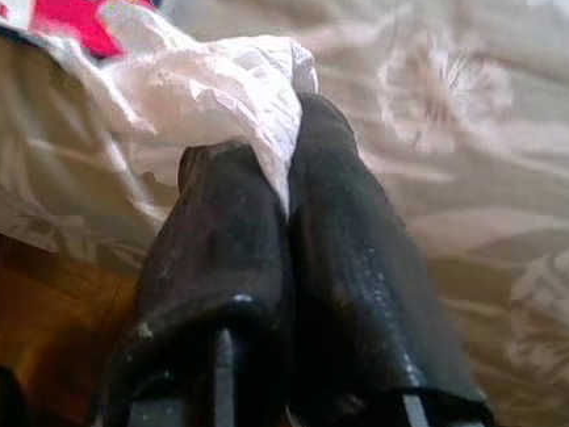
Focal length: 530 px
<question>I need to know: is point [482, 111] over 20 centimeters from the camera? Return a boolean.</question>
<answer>True</answer>
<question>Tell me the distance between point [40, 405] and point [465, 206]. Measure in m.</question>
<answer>Around 0.601 meters</answer>
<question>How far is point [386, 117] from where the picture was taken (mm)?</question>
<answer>Around 243 millimeters</answer>
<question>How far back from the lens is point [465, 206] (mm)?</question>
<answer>Around 242 millimeters</answer>
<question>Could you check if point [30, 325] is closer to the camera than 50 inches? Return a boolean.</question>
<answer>True</answer>
